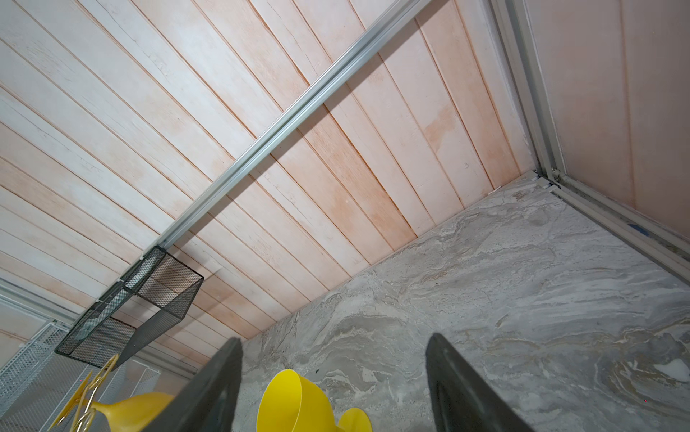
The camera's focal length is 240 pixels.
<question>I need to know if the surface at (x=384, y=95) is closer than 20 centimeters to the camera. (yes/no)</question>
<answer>No</answer>
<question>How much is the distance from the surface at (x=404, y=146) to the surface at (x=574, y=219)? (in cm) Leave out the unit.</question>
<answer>28.8</answer>
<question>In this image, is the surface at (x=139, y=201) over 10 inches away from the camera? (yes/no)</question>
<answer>Yes</answer>
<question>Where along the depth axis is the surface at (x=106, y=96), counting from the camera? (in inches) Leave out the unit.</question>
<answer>17.4</answer>
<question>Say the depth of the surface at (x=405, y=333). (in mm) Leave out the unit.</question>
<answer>446</answer>
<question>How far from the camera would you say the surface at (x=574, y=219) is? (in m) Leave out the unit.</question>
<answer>0.378</answer>
